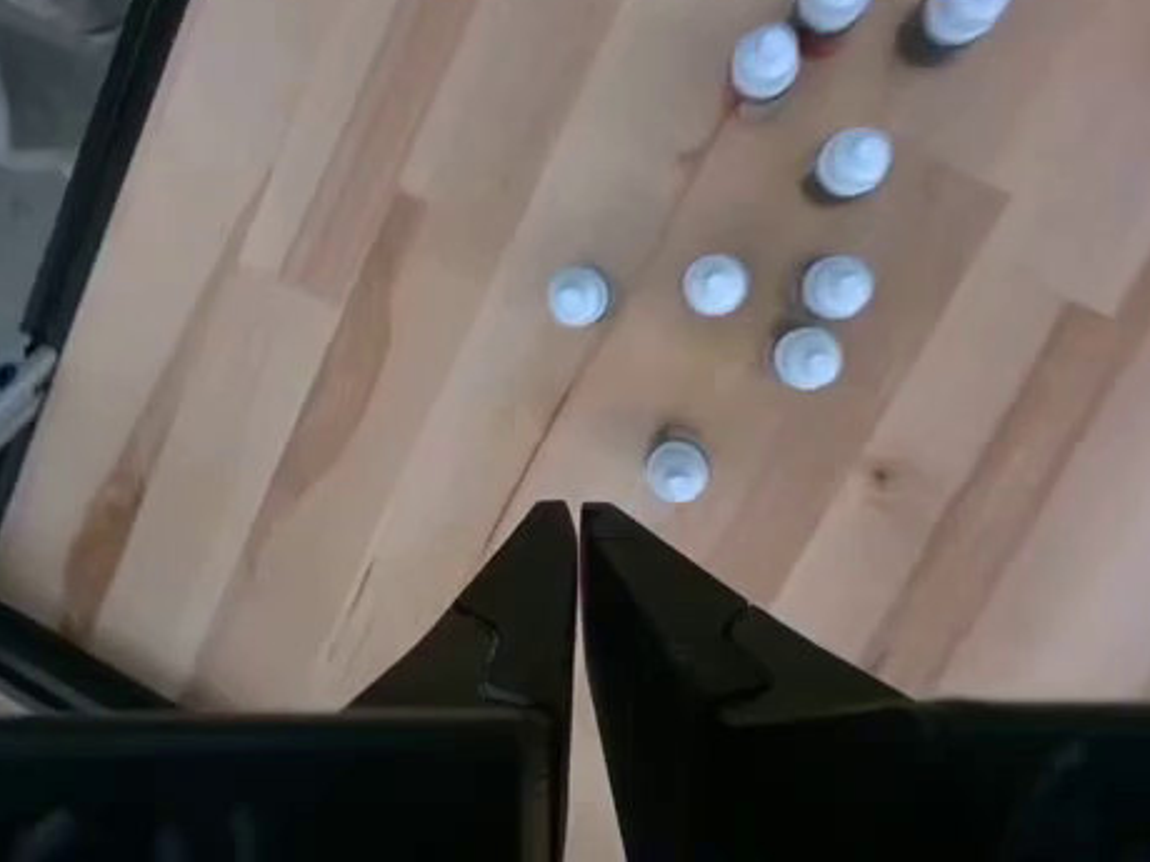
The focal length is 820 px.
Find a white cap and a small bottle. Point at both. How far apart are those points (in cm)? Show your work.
White cap: at (806, 358), depth ~ 22.5 cm
Small bottle: at (828, 23), depth ~ 22.0 cm
Offset in the image plane ~ 9.1 cm
Depth offset = 22.5 - 22.0 = 0.5 cm
Straight-line distance = sqrt(offset in the image plane**2 + depth offset**2) = sqrt(9.1**2 + 0.5**2) = 9.1 cm
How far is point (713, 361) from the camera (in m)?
0.268
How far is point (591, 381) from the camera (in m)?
0.276
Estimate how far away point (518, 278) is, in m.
0.276
